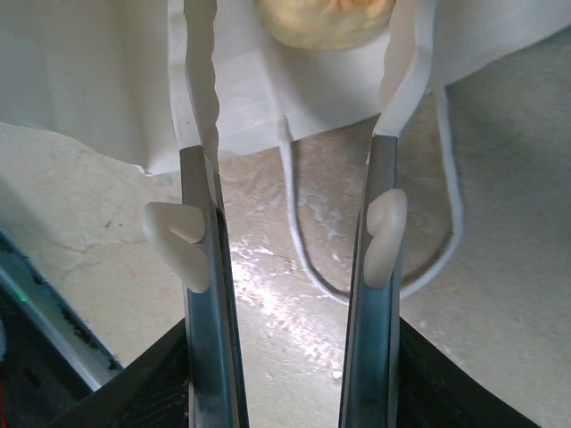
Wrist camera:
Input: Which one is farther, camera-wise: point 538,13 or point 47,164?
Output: point 47,164
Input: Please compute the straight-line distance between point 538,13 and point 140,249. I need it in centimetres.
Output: 22.5 centimeters
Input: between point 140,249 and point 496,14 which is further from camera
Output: point 140,249
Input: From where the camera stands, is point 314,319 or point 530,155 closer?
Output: point 530,155
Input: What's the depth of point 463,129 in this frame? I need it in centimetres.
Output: 15.6 centimeters
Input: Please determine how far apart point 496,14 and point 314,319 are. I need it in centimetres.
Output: 16.0 centimeters
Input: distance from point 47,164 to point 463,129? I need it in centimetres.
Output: 24.1 centimeters
